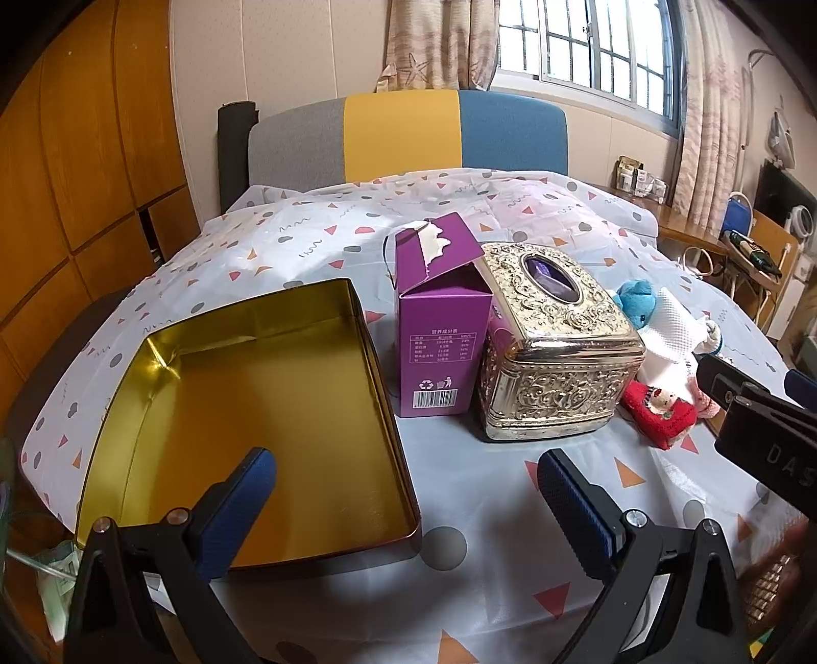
Input: In the camera's frame, what displacement brings the purple box at pixel (443, 298) to where the gold tin at pixel (560, 362) is? Give left/right, up/down and forward/back. In mm, please.
Output: right: 76, down: 39, back: 3
Input: Quick check: is the purple box at pixel (443, 298) less than 30 millimeters wide? Reply YES or NO.
Output: NO
